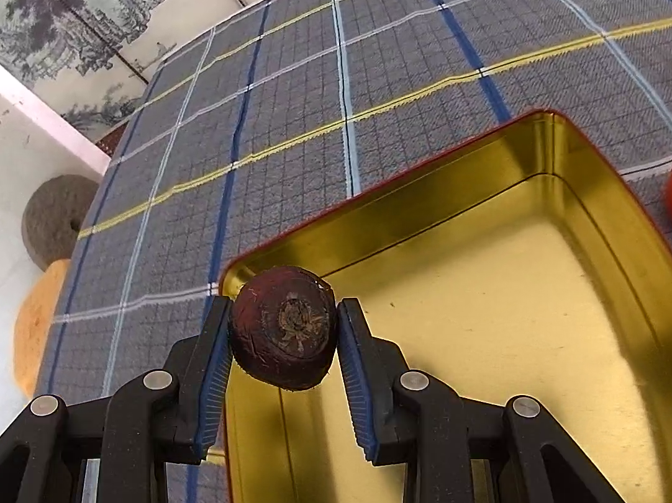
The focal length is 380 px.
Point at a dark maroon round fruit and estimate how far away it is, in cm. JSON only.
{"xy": [283, 327], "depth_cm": 9.9}
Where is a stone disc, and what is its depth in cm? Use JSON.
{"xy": [55, 220], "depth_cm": 137.8}
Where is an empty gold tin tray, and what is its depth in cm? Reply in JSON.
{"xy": [499, 298], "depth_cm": 15.0}
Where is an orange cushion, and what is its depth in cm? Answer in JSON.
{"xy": [36, 329], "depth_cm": 71.5}
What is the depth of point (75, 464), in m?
0.060
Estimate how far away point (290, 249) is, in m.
0.181
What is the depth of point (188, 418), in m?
0.068
